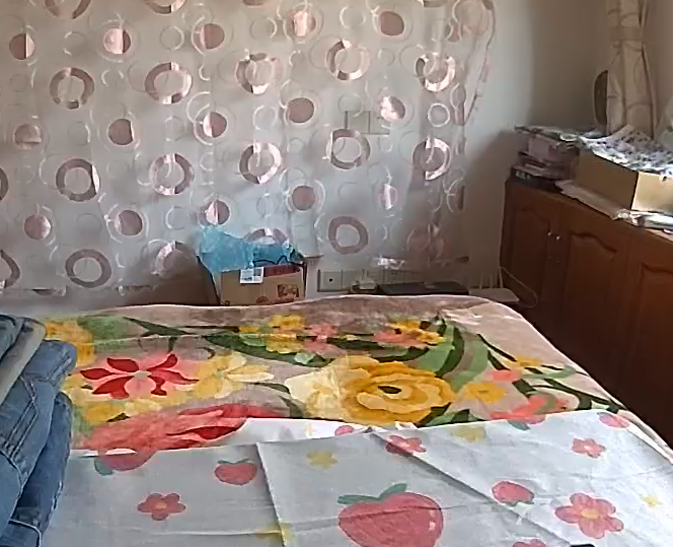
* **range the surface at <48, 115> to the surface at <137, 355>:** 1.1 m
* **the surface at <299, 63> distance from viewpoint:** 2.1 m
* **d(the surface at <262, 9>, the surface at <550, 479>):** 1.9 m
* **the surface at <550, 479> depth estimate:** 0.5 m
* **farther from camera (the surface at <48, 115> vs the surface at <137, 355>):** The surface at <48, 115>
